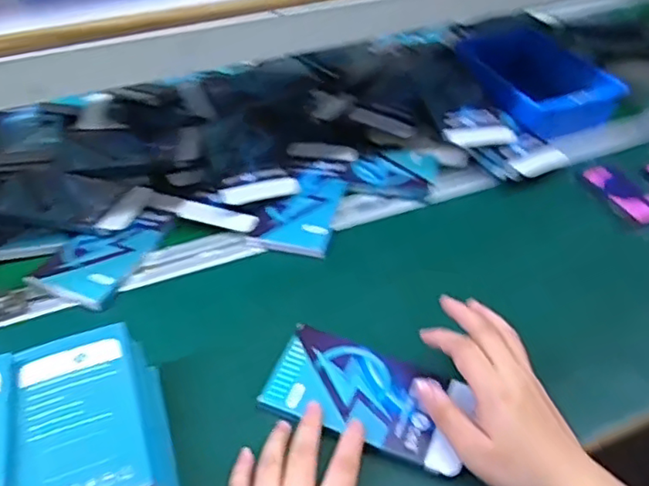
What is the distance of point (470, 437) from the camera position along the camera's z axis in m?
0.401

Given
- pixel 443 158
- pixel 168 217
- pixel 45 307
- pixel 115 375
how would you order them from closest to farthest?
pixel 115 375
pixel 45 307
pixel 168 217
pixel 443 158

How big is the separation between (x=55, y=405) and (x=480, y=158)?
1.578 ft

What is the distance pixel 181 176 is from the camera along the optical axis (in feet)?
2.105

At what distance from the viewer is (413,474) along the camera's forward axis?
16.47 inches

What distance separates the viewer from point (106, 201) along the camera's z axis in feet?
1.981

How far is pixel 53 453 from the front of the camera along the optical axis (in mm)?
366

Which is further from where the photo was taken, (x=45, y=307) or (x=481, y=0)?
(x=481, y=0)

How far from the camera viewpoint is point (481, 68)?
29.40 inches

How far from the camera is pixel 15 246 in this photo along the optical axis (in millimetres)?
585

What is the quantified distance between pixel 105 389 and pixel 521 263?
42.9 cm

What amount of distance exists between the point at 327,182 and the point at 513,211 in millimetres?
202

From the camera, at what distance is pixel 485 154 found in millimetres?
651

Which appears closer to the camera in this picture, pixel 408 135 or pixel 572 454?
pixel 572 454

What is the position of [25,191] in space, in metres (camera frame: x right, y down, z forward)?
(-0.305, -0.053, 0.625)

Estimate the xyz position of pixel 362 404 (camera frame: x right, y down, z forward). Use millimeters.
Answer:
(29, 121, 448)

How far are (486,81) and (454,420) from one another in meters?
0.467

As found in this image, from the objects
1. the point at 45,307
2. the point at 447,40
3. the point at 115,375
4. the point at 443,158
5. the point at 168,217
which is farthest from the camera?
the point at 447,40

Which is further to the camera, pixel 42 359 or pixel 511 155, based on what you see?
pixel 511 155

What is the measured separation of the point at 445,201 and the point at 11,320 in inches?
17.55

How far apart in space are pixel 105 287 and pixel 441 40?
59.3 cm

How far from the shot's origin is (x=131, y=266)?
566 millimetres

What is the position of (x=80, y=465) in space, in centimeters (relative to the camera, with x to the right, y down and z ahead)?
(-14.5, 13.2, 36.3)
